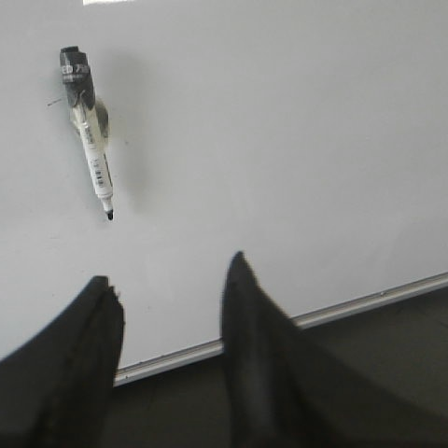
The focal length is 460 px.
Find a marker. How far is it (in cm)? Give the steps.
Position in the image: (77, 79)
Endpoints: (65, 47), (112, 188)
Apparent size = √((112 − 65)² + (188 − 47)²) = 149 px
Real size ≈ 11.2 cm
Distance = focal length × real size ÷ apparent size = 460 × 11.2 ÷ 149 = 34.6 cm
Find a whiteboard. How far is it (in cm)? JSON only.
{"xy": [293, 133], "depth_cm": 40.5}
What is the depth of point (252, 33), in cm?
36.9
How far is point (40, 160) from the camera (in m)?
0.369
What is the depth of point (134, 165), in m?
0.387
